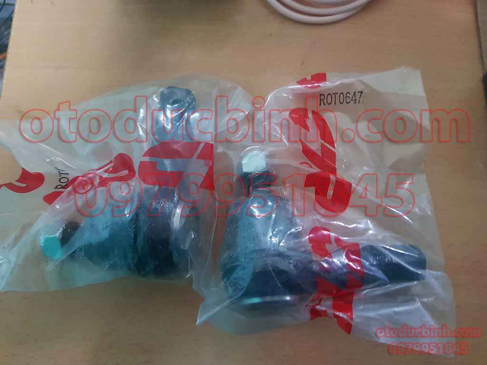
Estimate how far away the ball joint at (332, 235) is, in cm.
20.2
